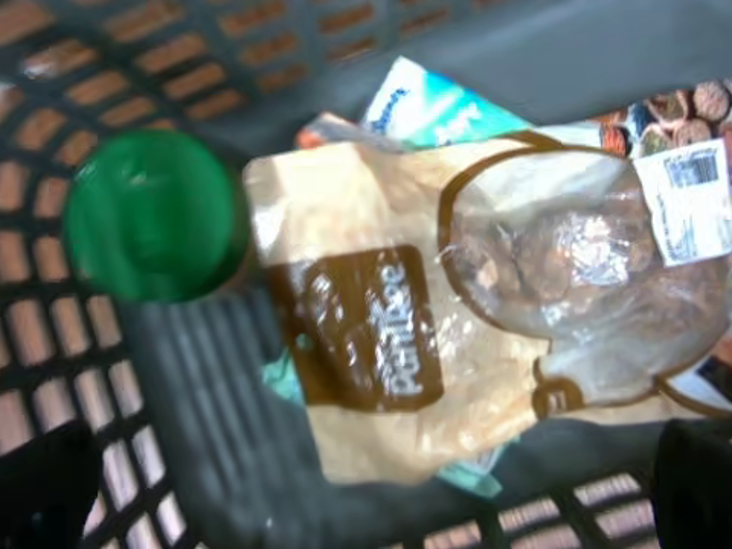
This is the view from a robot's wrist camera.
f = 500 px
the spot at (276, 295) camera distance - 21 centimetres.
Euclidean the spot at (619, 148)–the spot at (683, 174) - 3 centimetres.
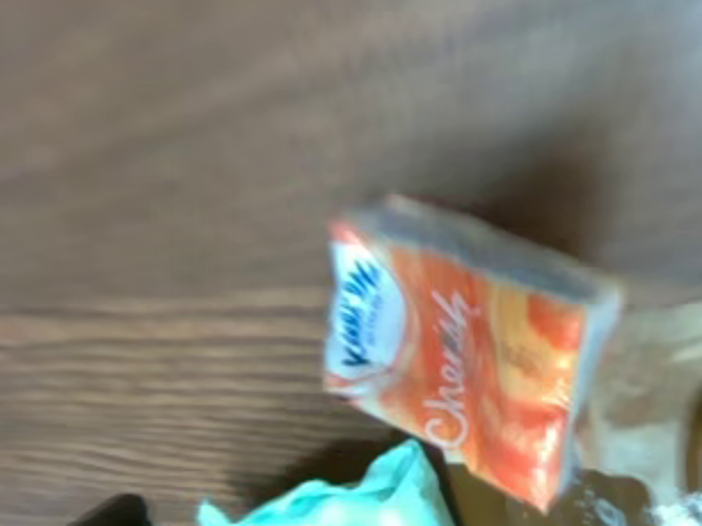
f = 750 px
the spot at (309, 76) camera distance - 21 centimetres.
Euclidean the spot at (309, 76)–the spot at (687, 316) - 12 centimetres.
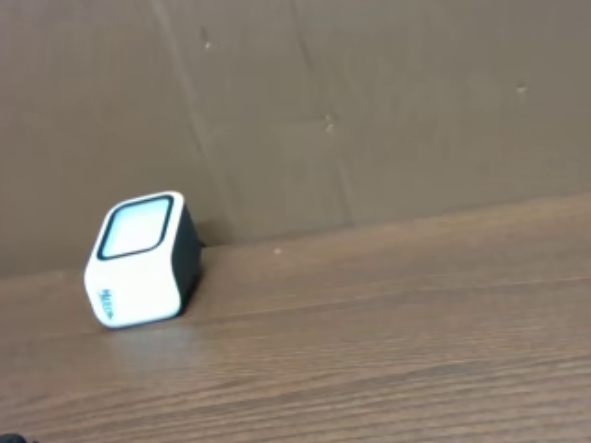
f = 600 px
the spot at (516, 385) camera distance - 35 centimetres.
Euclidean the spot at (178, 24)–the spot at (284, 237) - 25 centimetres.
